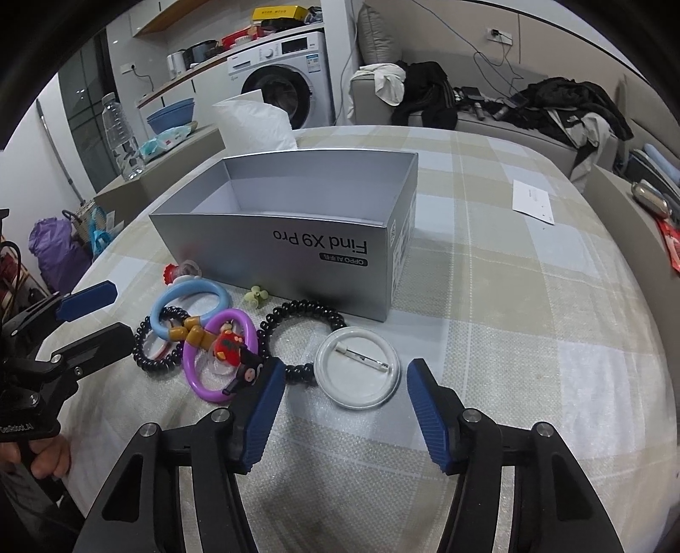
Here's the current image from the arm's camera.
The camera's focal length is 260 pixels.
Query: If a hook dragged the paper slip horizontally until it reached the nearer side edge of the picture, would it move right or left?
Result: right
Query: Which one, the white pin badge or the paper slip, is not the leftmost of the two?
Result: the paper slip
